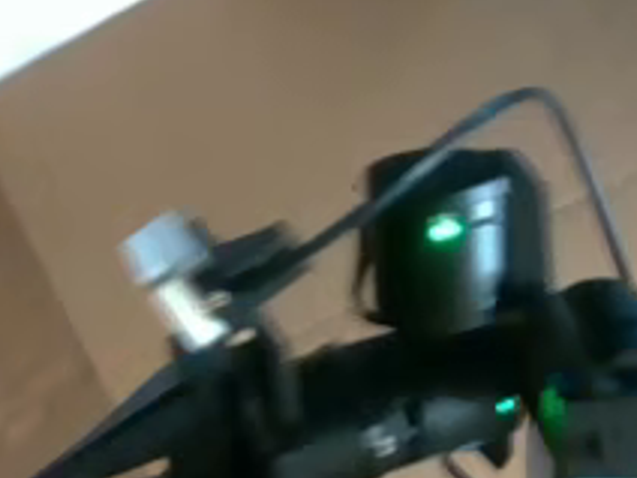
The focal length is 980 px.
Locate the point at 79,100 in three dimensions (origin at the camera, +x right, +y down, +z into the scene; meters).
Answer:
(-0.274, -0.158, 1.108)

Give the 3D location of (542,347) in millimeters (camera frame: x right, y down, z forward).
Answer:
(89, 43, 395)

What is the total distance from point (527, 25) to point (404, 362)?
0.734 m

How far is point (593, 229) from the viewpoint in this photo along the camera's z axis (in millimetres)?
1074

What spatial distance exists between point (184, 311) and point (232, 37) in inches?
30.83

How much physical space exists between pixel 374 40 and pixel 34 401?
1.711 ft

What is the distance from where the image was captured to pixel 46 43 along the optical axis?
1087 mm

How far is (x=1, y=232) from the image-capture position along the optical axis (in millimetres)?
1069

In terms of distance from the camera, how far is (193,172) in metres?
1.105

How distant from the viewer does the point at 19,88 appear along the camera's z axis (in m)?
1.113

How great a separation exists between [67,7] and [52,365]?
376mm

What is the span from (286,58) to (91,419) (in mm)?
454

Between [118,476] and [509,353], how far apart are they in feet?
0.541

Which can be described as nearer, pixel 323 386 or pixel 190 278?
pixel 190 278

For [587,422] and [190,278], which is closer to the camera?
[190,278]

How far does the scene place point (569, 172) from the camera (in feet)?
3.502

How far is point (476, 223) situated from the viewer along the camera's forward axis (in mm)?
371

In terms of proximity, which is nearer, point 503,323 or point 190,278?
point 190,278

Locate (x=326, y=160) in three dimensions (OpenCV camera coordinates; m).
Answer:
(0.007, -0.086, 1.089)

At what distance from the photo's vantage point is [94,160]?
1.114 metres

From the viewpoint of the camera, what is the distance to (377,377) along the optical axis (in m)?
0.393
